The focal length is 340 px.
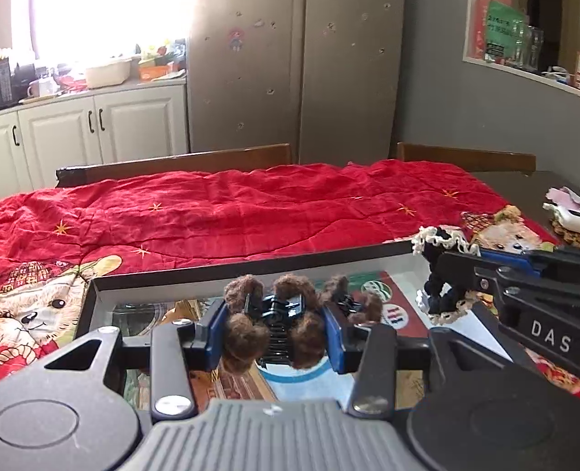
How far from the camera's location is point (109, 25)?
1515 millimetres

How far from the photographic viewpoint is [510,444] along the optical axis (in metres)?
0.043

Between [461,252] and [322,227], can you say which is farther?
[322,227]

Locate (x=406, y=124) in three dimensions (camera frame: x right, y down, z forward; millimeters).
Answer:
(558, -521, 1484)

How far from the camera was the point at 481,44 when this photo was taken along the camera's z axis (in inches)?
37.91

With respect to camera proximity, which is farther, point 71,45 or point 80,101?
point 71,45

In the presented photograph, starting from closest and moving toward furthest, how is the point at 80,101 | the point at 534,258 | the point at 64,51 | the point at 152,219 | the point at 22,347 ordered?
the point at 534,258 < the point at 22,347 < the point at 152,219 < the point at 80,101 < the point at 64,51

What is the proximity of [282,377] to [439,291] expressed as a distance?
12.5 cm

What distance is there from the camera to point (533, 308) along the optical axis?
11.1 centimetres

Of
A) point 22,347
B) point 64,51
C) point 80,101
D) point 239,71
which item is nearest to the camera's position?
point 22,347

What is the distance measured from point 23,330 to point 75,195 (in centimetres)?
26.6

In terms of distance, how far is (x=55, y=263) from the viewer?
321mm

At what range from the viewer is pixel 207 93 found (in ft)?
3.918

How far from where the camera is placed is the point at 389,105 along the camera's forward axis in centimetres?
143.7

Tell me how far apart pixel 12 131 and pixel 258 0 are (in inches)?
53.90

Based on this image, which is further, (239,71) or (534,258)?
(239,71)

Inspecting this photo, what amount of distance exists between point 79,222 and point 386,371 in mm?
433

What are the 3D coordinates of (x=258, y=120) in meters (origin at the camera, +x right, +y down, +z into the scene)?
(-0.126, -0.461, 1.307)

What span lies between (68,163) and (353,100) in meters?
1.436

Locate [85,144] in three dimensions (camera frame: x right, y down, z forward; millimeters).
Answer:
(-1025, -454, 1439)

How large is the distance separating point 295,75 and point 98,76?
3.299 feet

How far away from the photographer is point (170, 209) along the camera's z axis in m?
0.417

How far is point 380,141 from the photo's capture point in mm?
1516
